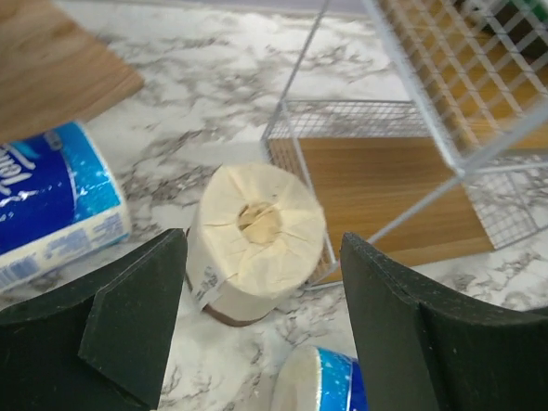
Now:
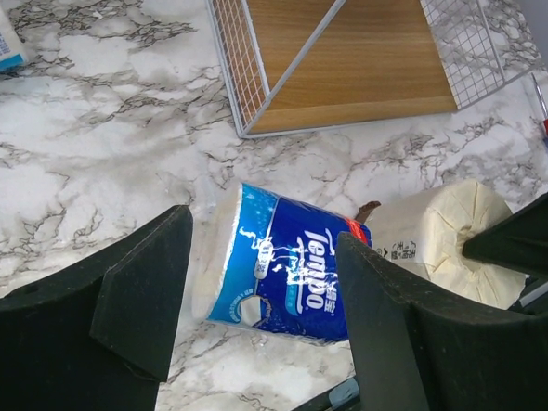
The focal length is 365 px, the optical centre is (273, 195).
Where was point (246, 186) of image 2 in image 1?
[322, 353]
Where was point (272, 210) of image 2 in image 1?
[349, 378]
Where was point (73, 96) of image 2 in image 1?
hidden
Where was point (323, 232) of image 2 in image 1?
hidden
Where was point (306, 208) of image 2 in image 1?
hidden
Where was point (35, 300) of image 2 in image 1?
on the gripper
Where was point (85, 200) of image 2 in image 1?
hidden
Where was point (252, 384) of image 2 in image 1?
out of view
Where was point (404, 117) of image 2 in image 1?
[445, 259]
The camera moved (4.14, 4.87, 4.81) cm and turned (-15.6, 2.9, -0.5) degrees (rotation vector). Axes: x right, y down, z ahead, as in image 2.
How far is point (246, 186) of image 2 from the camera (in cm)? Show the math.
Same point in image 1: (322, 353)
Lens distortion: small
Without the rotation = (322, 353) rotated by (15.6, -2.9, 0.5) degrees = (299, 245)
Shift in y = 245 - 186 = 59 px
Pixels from centre = 245 - 195 = 50 px
Depth = (focal length * move down - pixels from centre * move ahead) / shift = (365 * 4.87 - 50 * 4.81) / 59 = (1777.55 - 240.5) / 59 = 1537.05 / 59 = 26.1 cm
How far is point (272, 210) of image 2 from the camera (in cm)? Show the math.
Same point in image 1: (349, 378)
Lens distortion: small
Without the rotation = (349, 378) rotated by (15.6, -2.9, 0.5) degrees = (323, 266)
Shift in y = 266 - 210 = 56 px
Pixels from centre = 266 - 195 = 71 px
Depth = (focal length * move down - pixels from centre * move ahead) / shift = (365 * 4.87 - 71 * 4.81) / 56 = (1777.55 - 341.51) / 56 = 1436.04 / 56 = 25.6 cm
